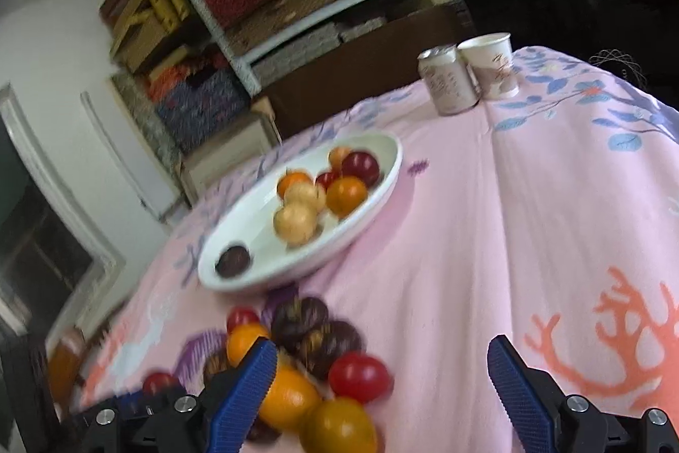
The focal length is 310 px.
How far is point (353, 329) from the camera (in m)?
0.182
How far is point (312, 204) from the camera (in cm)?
29.6
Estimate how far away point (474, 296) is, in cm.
17.6
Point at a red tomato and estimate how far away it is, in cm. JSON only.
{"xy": [360, 376], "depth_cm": 14.8}
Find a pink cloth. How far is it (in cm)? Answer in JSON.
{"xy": [569, 218], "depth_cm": 17.5}
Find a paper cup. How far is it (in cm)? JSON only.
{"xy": [487, 53], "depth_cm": 31.4}
